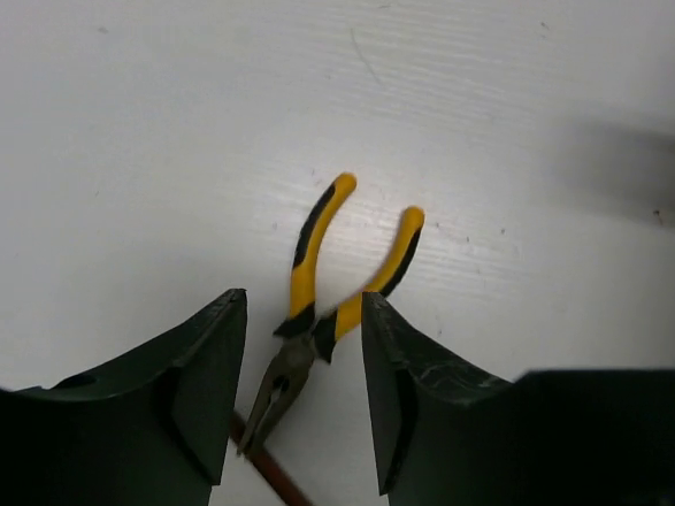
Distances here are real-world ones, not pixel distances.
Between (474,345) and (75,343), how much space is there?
227 mm

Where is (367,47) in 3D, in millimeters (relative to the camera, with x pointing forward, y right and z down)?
(260, 17, -118)

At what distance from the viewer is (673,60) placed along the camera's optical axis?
264 mm

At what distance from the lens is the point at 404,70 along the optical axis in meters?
0.260

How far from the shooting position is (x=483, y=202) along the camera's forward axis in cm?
25.9

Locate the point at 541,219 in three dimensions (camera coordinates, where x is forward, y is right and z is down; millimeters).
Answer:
(259, 115, -19)

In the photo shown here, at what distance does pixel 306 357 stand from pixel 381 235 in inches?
3.11

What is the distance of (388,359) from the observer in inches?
3.65

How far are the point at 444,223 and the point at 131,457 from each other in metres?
0.219

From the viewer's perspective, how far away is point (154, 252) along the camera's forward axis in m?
0.253

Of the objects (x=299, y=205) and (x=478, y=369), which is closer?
(x=478, y=369)

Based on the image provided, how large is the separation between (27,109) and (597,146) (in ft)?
1.086

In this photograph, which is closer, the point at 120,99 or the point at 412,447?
the point at 412,447

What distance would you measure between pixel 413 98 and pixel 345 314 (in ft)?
0.422

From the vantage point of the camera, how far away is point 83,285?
0.825ft

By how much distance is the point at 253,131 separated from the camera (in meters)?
0.256

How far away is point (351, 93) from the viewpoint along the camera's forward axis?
25.9cm

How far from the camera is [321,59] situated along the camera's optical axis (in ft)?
0.849

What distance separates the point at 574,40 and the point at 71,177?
30.1cm

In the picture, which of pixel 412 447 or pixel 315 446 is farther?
pixel 315 446

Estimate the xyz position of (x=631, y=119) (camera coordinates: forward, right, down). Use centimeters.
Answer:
(26.2, 16.8, -7.7)
